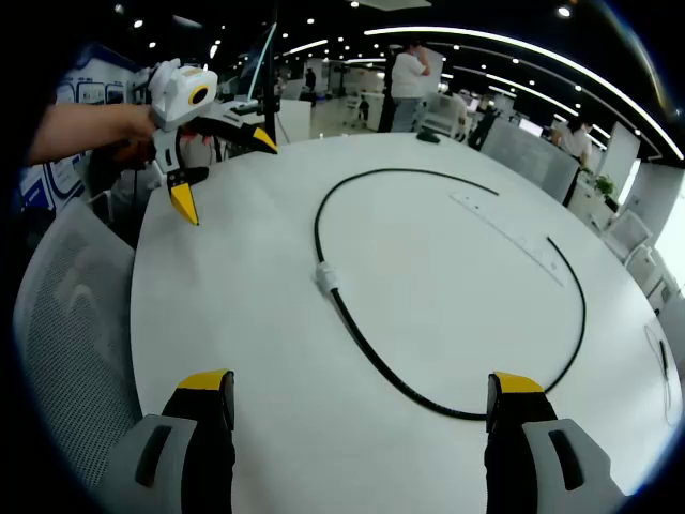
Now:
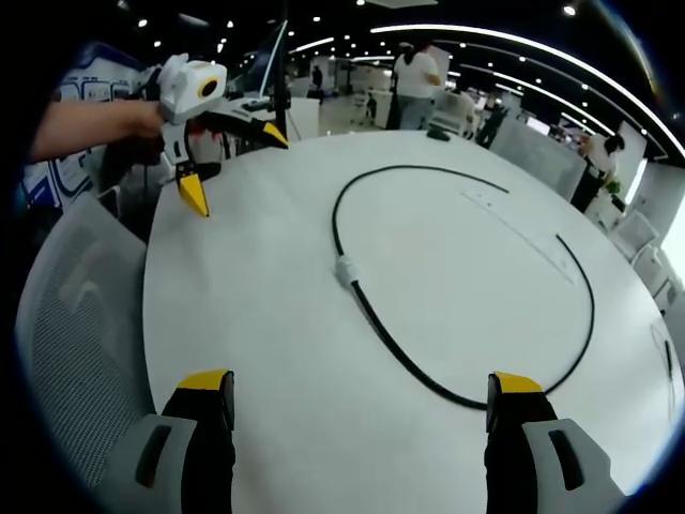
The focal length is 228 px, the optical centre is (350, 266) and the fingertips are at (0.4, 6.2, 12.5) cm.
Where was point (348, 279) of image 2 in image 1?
[327, 286]
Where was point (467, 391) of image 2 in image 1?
[449, 400]
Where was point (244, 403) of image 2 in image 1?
[240, 404]
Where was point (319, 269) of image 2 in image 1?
[302, 275]
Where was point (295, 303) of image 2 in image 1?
[277, 310]
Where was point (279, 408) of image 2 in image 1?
[269, 412]
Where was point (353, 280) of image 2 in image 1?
[333, 287]
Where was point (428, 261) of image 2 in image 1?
[413, 267]
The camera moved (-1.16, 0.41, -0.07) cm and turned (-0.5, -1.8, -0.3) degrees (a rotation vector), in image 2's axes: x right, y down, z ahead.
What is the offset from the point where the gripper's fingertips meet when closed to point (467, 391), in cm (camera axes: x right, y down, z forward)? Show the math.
In image 1: (449, 400)
Lens distortion: too large to triangulate
Estimated depth ≈ 16.0 cm
Right of the camera ≈ 10.3 cm
Down from the camera ≈ 11.0 cm
Offset = (right, down, depth) - fingertips = (10.3, 11.0, 16.0) - (0.4, 6.2, 12.5) = (9.9, 4.8, 3.5) cm
Between the fingers? no
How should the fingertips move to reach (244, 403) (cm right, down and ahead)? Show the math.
In image 1: (240, 404)
Lens distortion: too large to triangulate
Estimated depth ≈ 14.5 cm
Right of the camera ≈ -8.6 cm
Down from the camera ≈ 11.0 cm
Offset = (right, down, depth) - fingertips = (-8.6, 11.0, 14.5) - (0.4, 6.2, 12.5) = (-9.0, 4.8, 2.0) cm
Between the fingers? no
